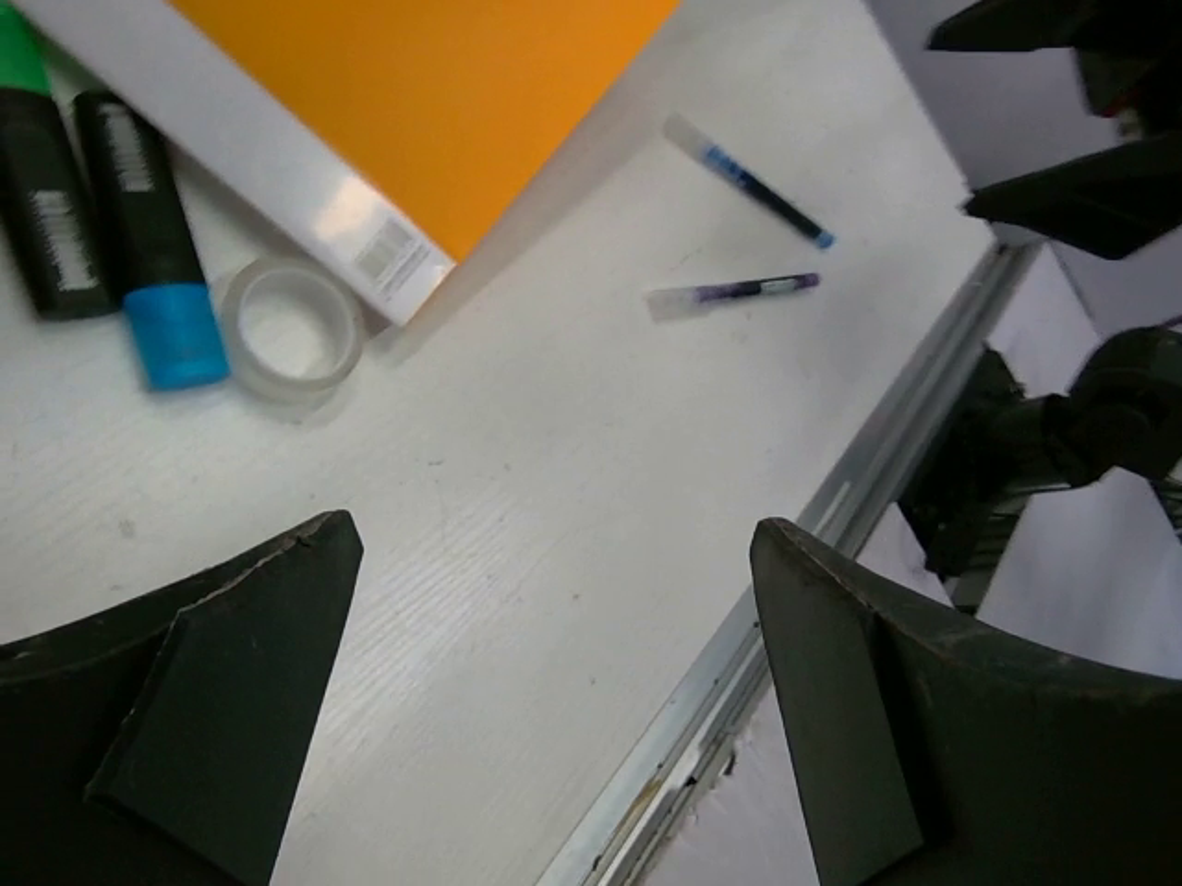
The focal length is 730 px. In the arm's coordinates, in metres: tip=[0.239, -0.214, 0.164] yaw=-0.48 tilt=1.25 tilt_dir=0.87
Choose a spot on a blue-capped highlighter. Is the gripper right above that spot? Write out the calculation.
Blue-capped highlighter: at (139, 240)
Going straight down, the gripper lands at: (342, 590)
Gap right in the picture: about -0.085 m
Gap up in the picture: about 0.108 m
Picture right, in the arm's axes = (cos(yaw), sin(yaw)) = (cos(-0.48), sin(-0.48)) = (0.887, -0.462)
Picture up, in the arm's axes = (-sin(yaw), cos(yaw)) = (0.462, 0.887)
Move = gap right * picture right + gap up * picture up = -0.085 * (0.887, -0.462) + 0.108 * (0.462, 0.887) = (-0.025, 0.135) m
New position = tip + move = (0.239, -0.214) + (-0.025, 0.135) = (0.214, -0.079) m
Length of the move = sqrt((-0.025)^2 + 0.135^2) = 0.137 m
Lined up (within 0.02 m)? 0.137 >= 0.02, so no
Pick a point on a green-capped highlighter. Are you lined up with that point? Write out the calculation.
Green-capped highlighter: at (37, 203)
Going straight down, the gripper lands at: (342, 590)
Gap right in the picture: about -0.113 m
Gap up in the picture: about 0.111 m
Picture right, in the arm's axes = (cos(yaw), sin(yaw)) = (cos(-0.48), sin(-0.48)) = (0.887, -0.462)
Picture up, in the arm's axes = (-sin(yaw), cos(yaw)) = (0.462, 0.887)
Move = gap right * picture right + gap up * picture up = -0.113 * (0.887, -0.462) + 0.111 * (0.462, 0.887) = (-0.049, 0.151) m
New position = tip + move = (0.239, -0.214) + (-0.049, 0.151) = (0.190, -0.063) m
Length of the move = sqrt((-0.049)^2 + 0.151^2) = 0.159 m
Lined up (within 0.02 m)? 0.159 >= 0.02, so no
